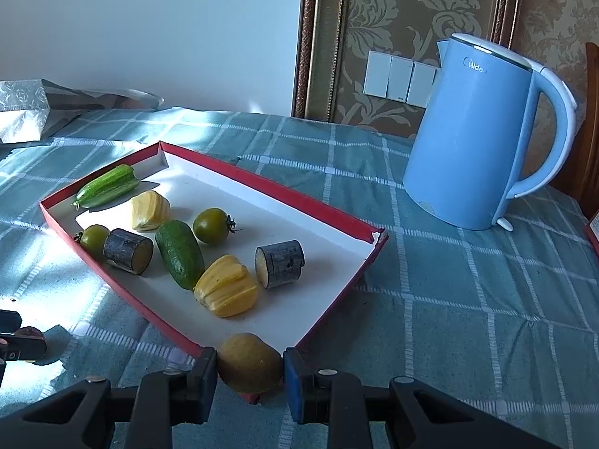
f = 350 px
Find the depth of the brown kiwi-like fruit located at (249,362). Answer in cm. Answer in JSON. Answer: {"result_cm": 13.2}
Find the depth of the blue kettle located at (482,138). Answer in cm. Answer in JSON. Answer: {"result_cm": 31.7}
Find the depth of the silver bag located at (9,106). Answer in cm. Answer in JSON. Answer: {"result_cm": 49.5}
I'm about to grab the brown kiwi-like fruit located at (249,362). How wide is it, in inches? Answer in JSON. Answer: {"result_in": 1.1}
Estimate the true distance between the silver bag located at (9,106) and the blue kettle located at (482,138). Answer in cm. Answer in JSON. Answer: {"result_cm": 75.8}
